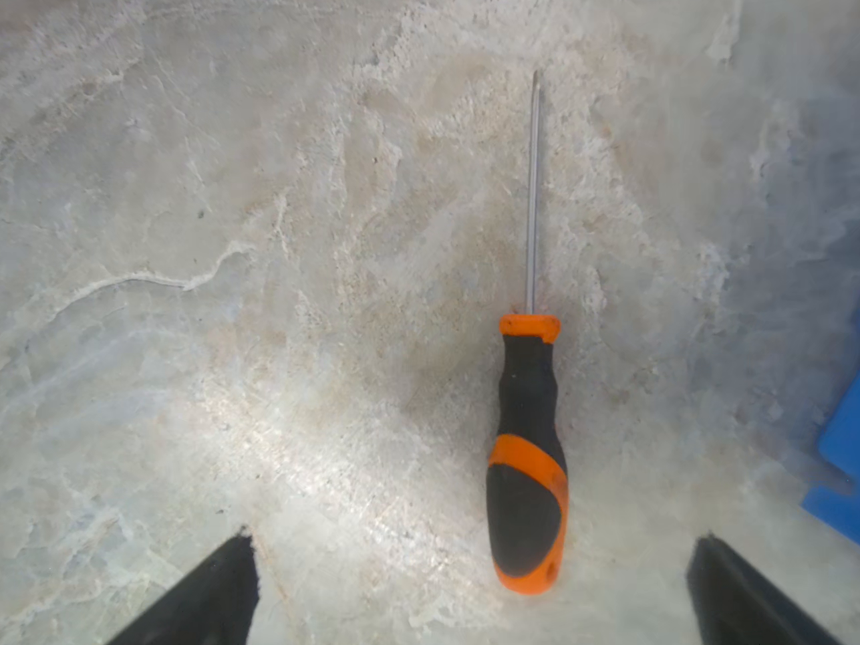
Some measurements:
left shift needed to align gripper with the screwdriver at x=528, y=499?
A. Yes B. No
B
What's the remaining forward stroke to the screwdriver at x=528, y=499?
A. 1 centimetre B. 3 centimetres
B
